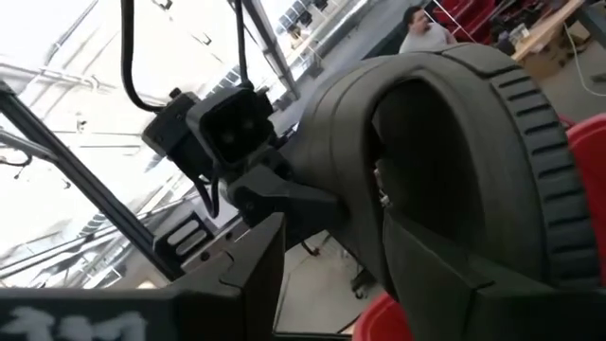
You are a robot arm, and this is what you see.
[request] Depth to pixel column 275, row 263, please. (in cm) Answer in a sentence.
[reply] In camera coordinates, pixel column 275, row 263 has a depth of 8.4 cm.
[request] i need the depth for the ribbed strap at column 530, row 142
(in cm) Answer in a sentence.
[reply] Measured from the camera, the ribbed strap at column 530, row 142 is 9.7 cm away.
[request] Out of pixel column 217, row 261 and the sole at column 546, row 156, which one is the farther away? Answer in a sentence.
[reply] From the camera's viewpoint, the farther of pixel column 217, row 261 and the sole at column 546, row 156 is the sole at column 546, row 156.
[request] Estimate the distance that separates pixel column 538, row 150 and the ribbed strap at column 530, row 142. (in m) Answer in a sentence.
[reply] The actual distance between pixel column 538, row 150 and the ribbed strap at column 530, row 142 is close to 0.003 m.
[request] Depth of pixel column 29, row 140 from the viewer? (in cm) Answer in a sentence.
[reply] The range from the camera to pixel column 29, row 140 is 70.2 cm.
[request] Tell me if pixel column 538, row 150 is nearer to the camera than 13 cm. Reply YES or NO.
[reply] YES
